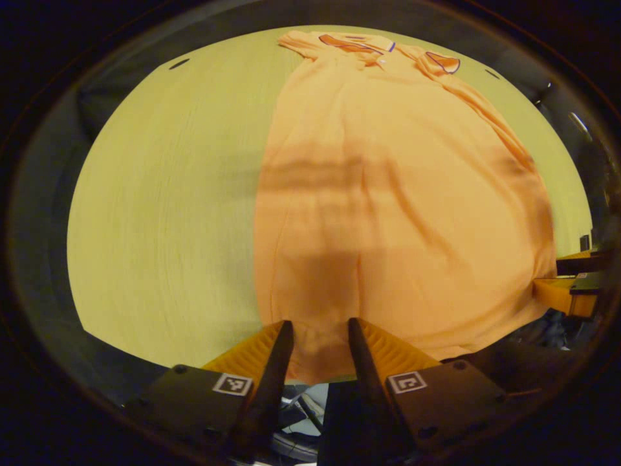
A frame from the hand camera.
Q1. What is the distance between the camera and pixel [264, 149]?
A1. approximately 16.3 cm

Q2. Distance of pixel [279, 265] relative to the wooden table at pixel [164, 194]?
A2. approximately 14.3 cm

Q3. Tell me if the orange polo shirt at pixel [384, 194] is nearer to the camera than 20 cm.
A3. yes

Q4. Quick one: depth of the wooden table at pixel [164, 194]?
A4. approximately 16.5 cm

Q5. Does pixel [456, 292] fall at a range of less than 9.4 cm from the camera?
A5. no

